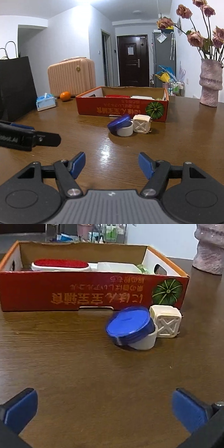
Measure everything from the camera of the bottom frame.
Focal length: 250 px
Prompt: How far into the scene is the cream cube near (166,320), counting from the camera?
Response: Roughly 35.4 cm.

Prompt: Need the farther of the red box near (91,295) and the blue-lidded jar near (133,328) from the camera.
Response: The red box.

Prompt: From the camera's point of view, is the spot at (183,310) or the spot at (20,447) farther away?
Response: The spot at (183,310).

Prompt: What's the distance to the spot at (157,265) from the camera position?
Response: Roughly 53.4 cm.

Prompt: Is the spot at (184,281) nearer the camera than the spot at (14,291), or is it the reverse?
Response: The spot at (14,291).

Prompt: does the camera sit more than 61 cm from the spot at (11,318)
Response: No.

